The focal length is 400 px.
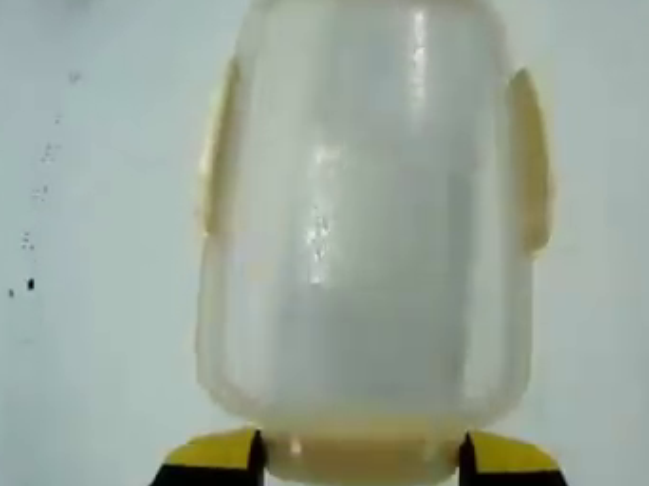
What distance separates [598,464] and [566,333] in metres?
0.100

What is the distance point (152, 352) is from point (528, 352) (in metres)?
0.252

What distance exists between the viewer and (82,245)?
288mm

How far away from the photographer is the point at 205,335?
254 mm

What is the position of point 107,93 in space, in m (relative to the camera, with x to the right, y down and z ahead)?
(-0.208, -0.139, 0.320)

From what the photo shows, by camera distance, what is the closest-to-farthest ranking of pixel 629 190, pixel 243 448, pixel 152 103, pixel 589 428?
pixel 243 448, pixel 589 428, pixel 629 190, pixel 152 103

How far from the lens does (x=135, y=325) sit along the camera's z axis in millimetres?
265

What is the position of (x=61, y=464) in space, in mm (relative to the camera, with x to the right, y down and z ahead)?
(-236, 190, 255)

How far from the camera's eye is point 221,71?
0.299 m

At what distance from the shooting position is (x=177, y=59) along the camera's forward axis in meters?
0.311

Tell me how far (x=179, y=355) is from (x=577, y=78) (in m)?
0.361

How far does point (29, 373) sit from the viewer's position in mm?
277

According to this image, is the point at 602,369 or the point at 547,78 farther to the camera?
the point at 547,78

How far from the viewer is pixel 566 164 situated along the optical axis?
23.7 centimetres

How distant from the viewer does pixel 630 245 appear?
217mm

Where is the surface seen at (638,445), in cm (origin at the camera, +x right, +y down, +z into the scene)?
(21.4, 14.2, 18.6)

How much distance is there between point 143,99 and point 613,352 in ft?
1.354

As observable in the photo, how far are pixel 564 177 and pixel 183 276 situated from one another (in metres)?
0.272

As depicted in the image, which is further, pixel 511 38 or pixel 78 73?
pixel 78 73

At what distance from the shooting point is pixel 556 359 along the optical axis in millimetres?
213

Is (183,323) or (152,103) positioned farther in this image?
(152,103)

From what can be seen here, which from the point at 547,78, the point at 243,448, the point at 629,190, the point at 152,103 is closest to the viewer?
the point at 243,448

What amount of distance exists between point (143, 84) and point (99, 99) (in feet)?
0.173
